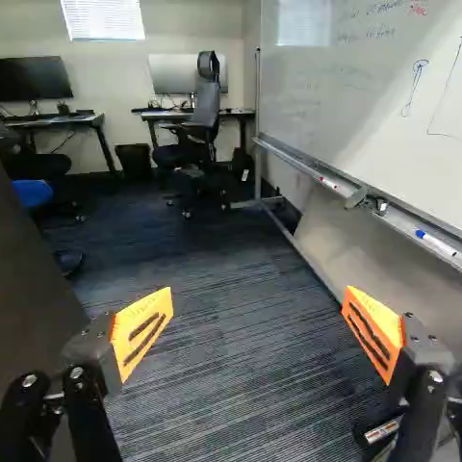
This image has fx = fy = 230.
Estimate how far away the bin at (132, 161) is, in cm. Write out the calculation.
True size ≈ 42.7 cm
Edges: (131, 144), (135, 180)
Apparent size = √((135 - 131)² + (180 - 144)²) = 36 px
Distance = focal length · true size / apparent size = 230 · 42.7 / 36 = 272.8 cm
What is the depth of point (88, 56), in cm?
233.8
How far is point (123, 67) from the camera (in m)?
2.48
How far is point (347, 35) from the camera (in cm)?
85.8
